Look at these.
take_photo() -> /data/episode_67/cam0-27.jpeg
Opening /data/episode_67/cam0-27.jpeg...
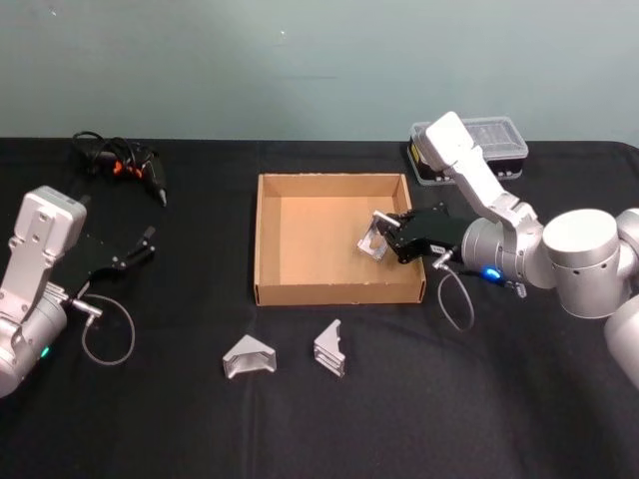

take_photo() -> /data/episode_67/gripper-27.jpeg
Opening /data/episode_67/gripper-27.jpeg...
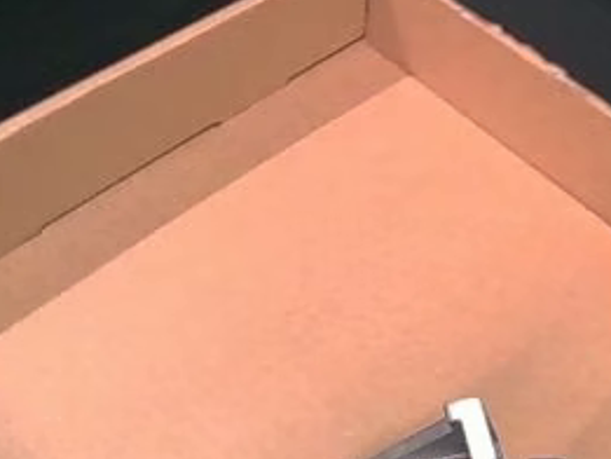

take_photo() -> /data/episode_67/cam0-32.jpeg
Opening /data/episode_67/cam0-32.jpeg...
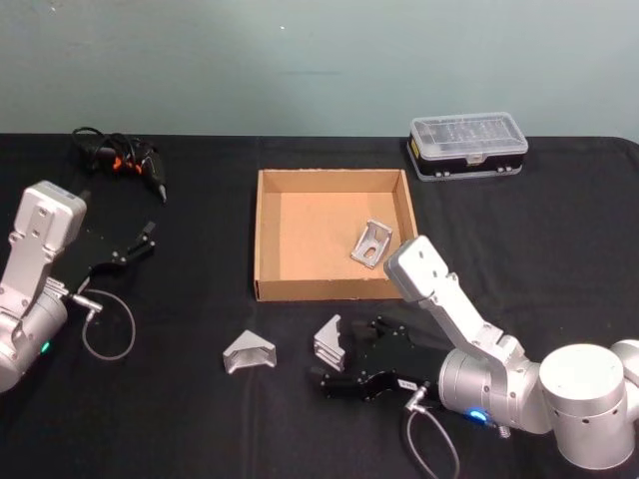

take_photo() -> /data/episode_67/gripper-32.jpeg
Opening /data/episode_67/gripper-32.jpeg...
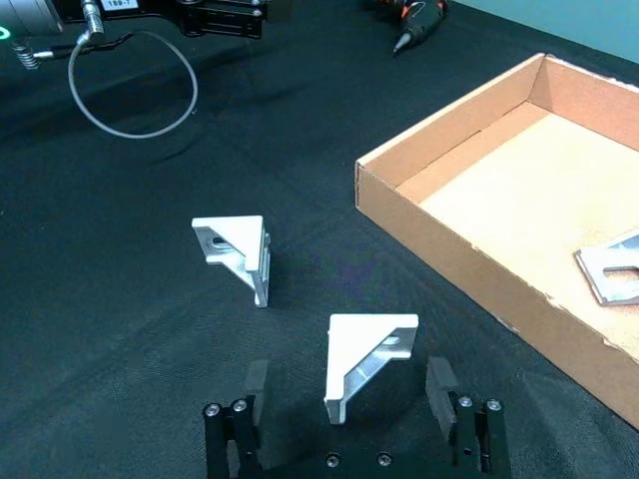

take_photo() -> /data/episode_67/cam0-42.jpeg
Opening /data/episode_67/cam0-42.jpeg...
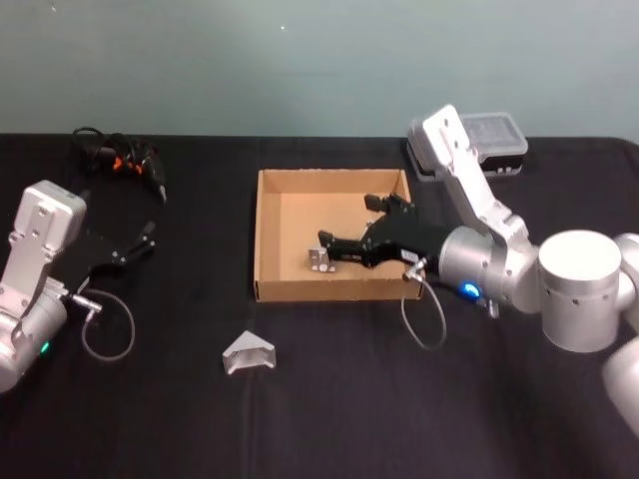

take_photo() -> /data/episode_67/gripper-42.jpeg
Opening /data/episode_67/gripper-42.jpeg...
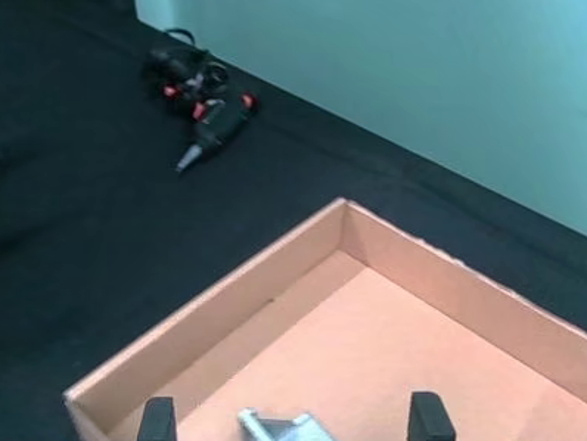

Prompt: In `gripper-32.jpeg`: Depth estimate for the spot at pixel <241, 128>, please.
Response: 33.3 centimetres

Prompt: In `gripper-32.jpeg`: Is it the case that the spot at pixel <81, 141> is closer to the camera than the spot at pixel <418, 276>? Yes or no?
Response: No

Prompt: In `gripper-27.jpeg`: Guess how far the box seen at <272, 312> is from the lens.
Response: 26.1 centimetres

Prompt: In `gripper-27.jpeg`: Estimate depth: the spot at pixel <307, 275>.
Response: 26.9 centimetres

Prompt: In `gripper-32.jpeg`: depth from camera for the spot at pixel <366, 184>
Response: 24.1 centimetres

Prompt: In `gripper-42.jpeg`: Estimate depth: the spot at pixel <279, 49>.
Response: 93.1 centimetres

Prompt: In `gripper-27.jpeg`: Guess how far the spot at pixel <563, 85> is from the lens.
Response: 26.7 centimetres

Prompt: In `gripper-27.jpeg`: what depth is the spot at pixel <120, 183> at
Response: 28.6 centimetres

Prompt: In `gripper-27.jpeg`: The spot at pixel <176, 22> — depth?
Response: 33.5 centimetres

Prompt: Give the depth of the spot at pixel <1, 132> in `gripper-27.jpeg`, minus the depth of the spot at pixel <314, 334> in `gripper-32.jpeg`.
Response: 3.7 centimetres

